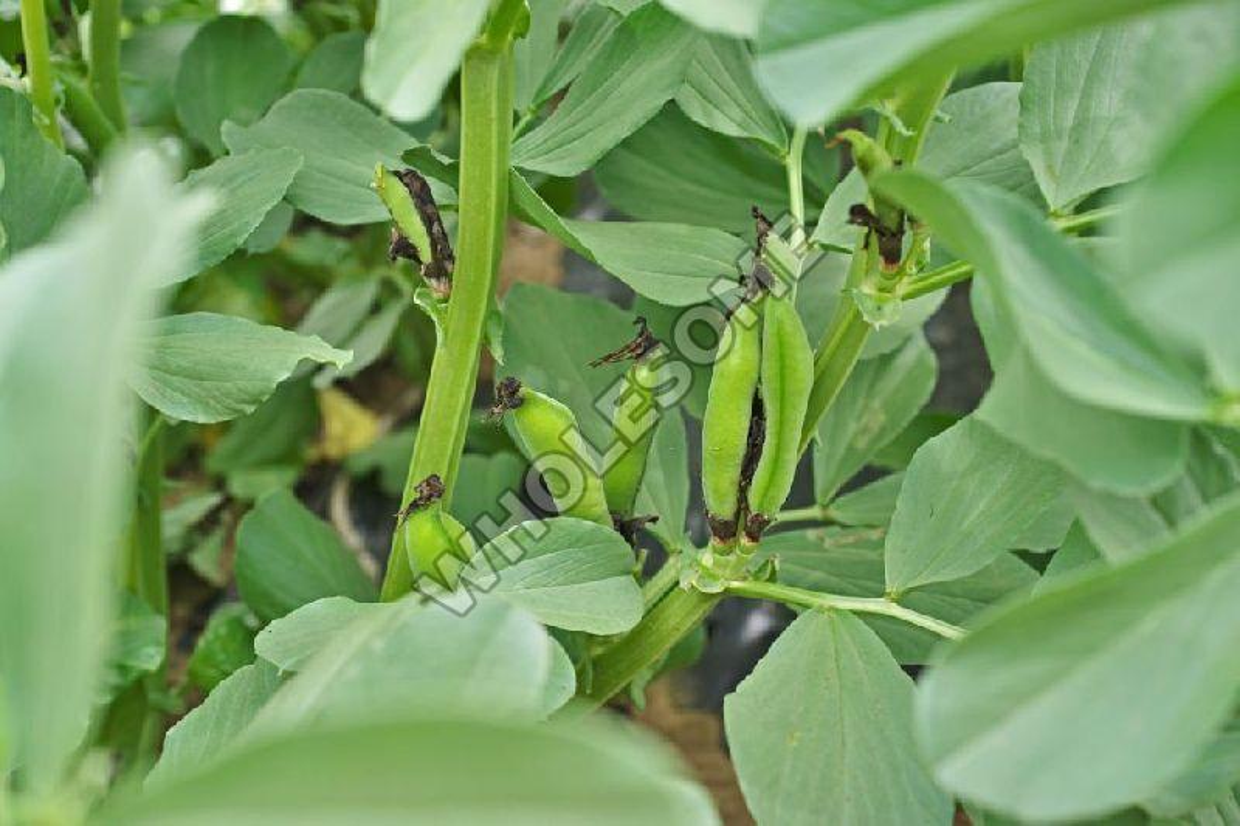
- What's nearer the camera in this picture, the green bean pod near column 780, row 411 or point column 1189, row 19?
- Point column 1189, row 19
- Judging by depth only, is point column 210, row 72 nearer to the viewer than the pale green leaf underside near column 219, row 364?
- No
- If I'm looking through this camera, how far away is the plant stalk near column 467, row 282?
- About 52.7 centimeters
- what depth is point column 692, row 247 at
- About 55.2 centimeters
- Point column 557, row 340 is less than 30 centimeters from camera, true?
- No
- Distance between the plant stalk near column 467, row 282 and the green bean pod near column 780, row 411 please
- About 9.4 centimeters
